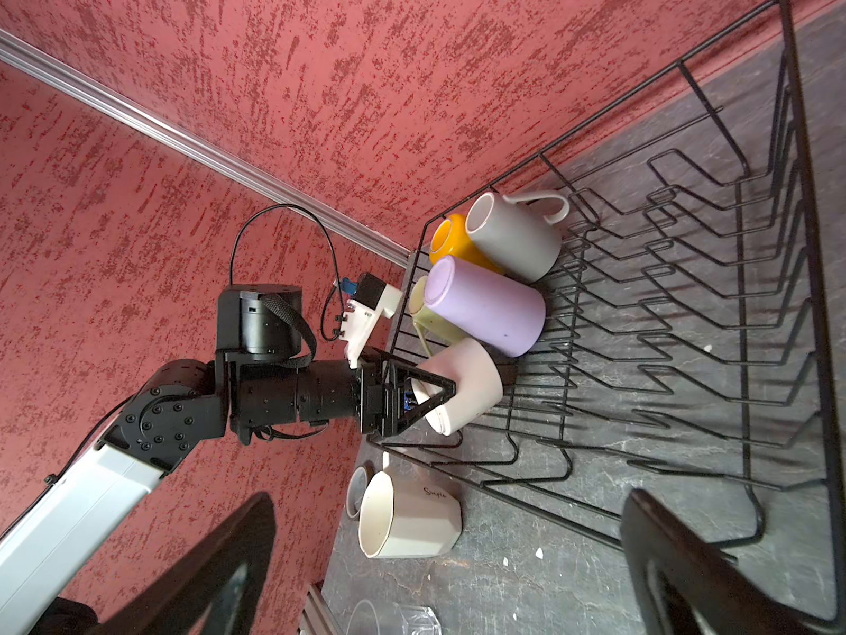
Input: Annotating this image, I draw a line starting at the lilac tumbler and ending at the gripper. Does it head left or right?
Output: Left.
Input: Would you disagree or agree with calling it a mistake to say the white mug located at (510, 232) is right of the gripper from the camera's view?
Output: Disagree.
